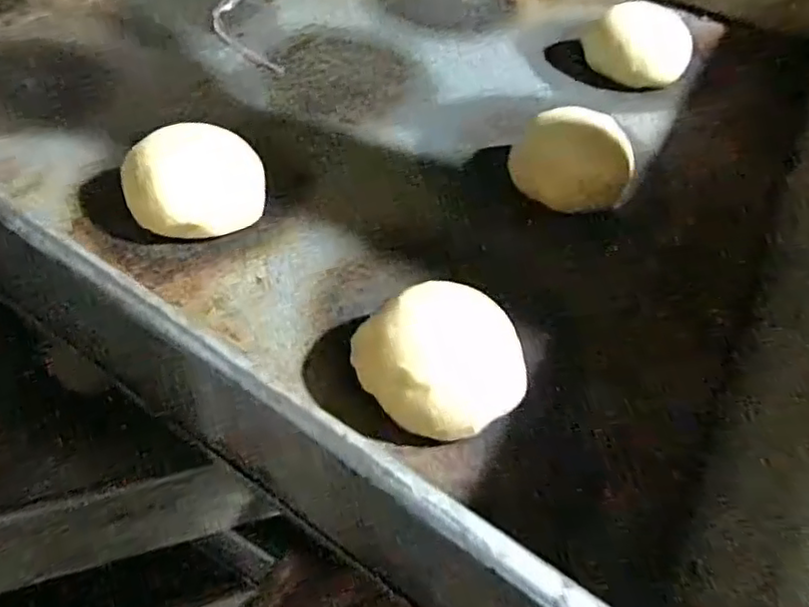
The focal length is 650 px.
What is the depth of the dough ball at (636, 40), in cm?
33.4
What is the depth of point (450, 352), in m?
0.183
